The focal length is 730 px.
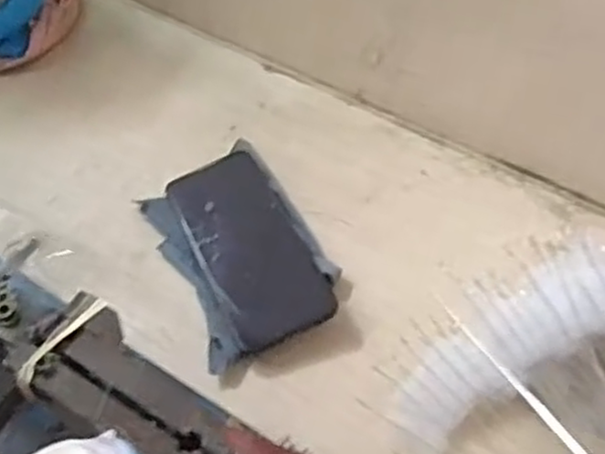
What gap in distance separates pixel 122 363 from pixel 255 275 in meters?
0.184

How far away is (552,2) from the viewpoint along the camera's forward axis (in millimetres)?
533

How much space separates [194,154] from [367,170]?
14.9 centimetres

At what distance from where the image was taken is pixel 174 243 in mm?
571

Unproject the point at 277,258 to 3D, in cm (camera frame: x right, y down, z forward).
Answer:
(-2.0, 2.3, 55.8)

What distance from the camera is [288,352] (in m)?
0.538

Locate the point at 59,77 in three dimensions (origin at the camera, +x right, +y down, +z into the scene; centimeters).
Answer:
(-23.4, -14.3, 67.2)

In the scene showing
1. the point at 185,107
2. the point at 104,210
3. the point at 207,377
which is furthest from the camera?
the point at 185,107

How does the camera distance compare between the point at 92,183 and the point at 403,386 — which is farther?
the point at 92,183

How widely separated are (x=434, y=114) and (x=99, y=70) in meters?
0.316

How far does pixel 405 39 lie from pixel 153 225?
260 mm

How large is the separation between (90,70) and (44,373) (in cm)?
40.6

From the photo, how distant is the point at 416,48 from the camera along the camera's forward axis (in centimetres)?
61.5

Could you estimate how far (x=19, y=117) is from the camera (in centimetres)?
63.5

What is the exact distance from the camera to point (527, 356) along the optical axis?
0.511 m

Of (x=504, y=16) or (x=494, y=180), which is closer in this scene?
(x=504, y=16)

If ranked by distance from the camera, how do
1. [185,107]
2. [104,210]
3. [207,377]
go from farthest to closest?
[185,107] > [104,210] > [207,377]

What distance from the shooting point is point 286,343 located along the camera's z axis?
541 mm

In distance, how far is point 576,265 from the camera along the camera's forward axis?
1.646 feet

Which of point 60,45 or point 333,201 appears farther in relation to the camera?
point 60,45

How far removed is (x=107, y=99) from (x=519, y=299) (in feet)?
1.275

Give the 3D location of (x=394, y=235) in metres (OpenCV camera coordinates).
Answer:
(0.071, 0.005, 0.599)

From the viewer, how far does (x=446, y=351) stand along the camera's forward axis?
1.712 feet
